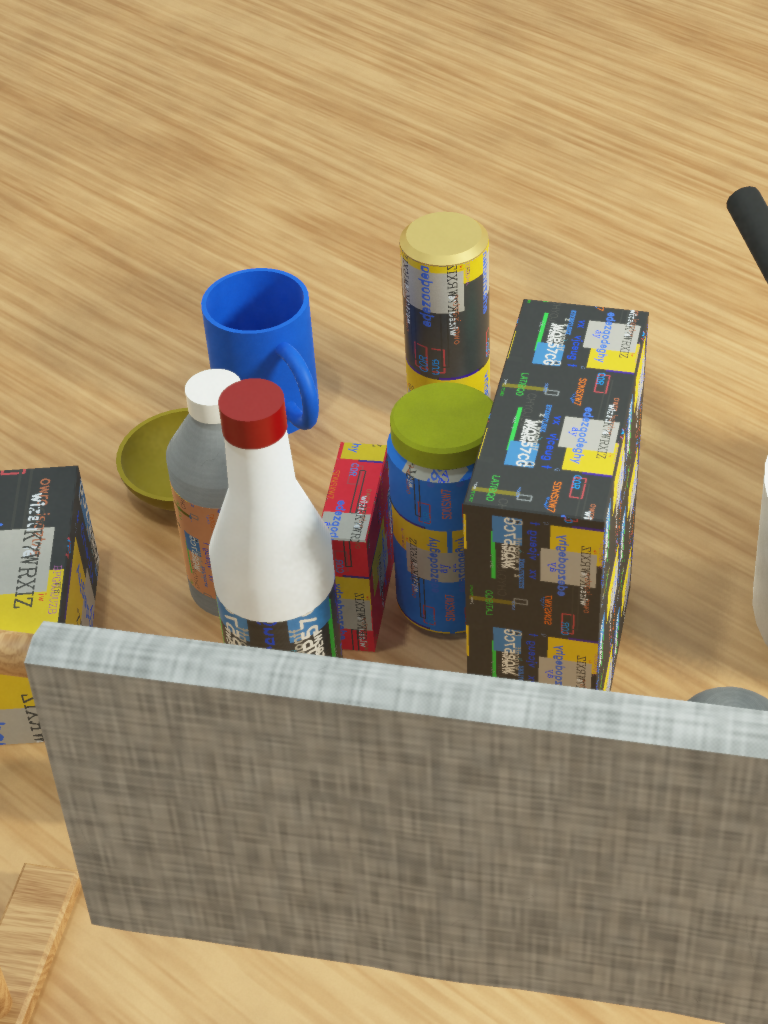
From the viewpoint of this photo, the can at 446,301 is 105.9 cm away.
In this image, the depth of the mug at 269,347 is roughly 108.6 cm.
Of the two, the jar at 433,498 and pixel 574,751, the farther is the jar at 433,498.
